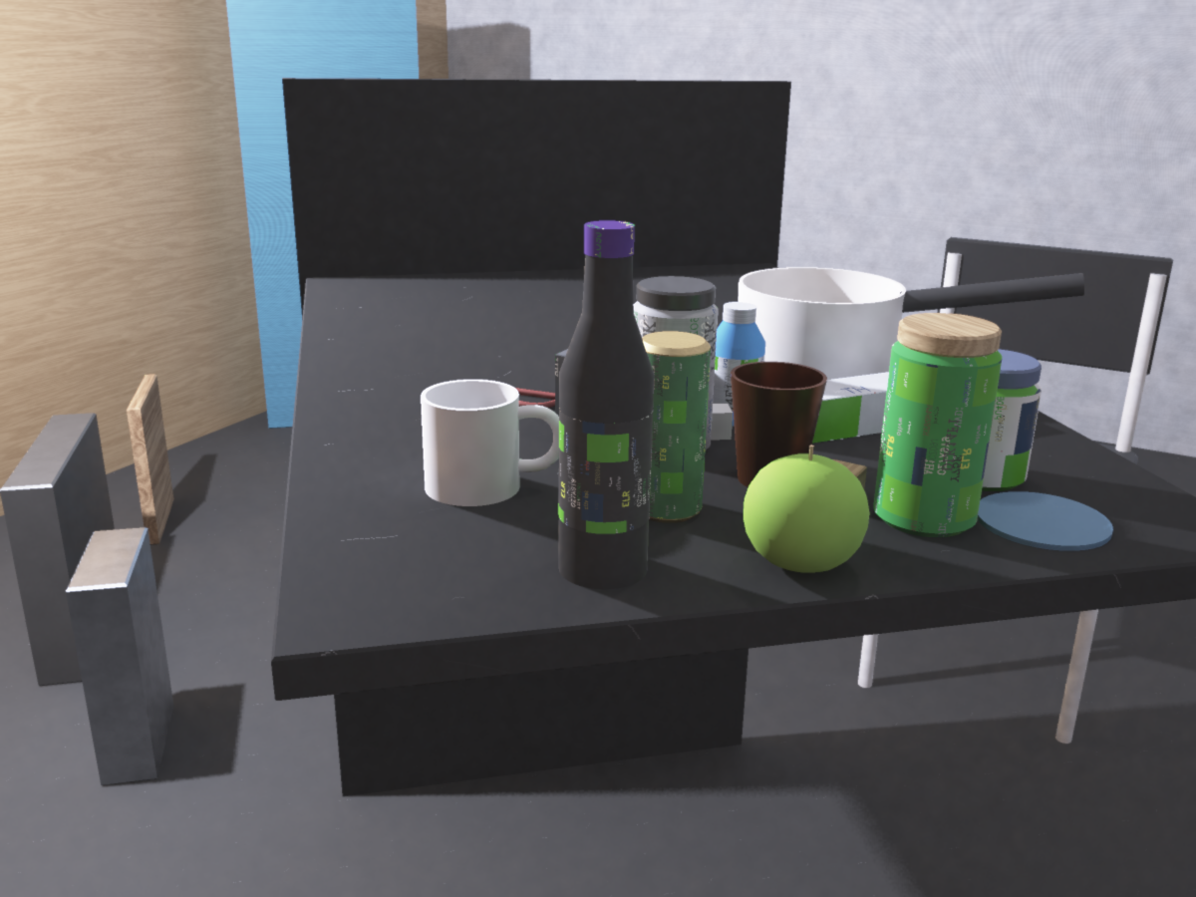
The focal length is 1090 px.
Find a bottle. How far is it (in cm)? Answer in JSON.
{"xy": [605, 424], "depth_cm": 67.1}
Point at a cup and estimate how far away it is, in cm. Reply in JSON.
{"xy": [773, 413], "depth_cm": 83.2}
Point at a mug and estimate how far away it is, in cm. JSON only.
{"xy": [477, 442], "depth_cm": 81.4}
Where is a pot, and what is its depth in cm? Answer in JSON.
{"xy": [863, 325], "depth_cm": 107.1}
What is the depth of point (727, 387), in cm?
99.7
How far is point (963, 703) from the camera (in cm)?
217.5
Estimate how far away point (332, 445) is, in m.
0.947
